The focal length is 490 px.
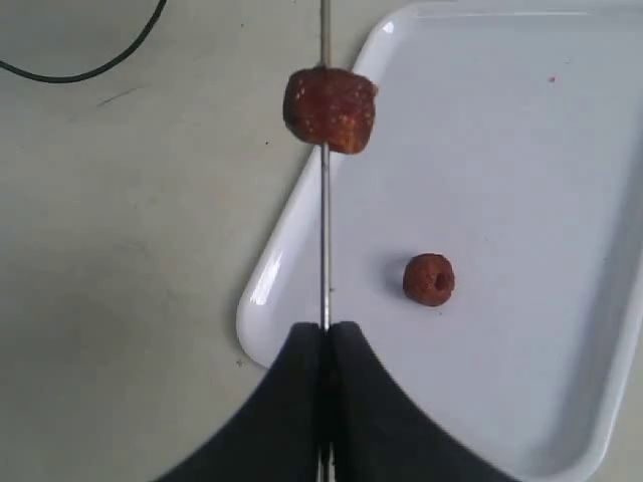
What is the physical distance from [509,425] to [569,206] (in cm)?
10.8

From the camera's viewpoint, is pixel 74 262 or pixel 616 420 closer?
pixel 616 420

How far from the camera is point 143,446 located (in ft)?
0.962

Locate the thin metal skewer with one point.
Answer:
[326, 231]

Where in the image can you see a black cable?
[94, 72]

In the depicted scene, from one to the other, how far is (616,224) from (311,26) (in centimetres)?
26.1

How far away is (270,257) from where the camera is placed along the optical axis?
0.990 ft

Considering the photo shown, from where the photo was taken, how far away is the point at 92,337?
348 mm

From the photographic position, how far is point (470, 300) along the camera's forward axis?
0.807 ft

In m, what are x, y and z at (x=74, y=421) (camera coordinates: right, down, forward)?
(-0.158, 0.129, 0.322)

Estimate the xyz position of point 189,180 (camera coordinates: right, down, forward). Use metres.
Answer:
(-0.098, -0.031, 0.375)

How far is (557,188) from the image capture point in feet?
0.826

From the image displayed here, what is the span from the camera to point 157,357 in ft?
1.038

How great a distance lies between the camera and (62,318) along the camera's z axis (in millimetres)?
368

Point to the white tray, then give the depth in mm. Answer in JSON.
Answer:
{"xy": [523, 152], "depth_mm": 268}

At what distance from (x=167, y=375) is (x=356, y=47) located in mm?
256

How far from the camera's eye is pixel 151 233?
36.8 cm

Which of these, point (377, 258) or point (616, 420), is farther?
point (377, 258)

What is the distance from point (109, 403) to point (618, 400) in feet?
0.927

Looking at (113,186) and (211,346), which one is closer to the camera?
(211,346)
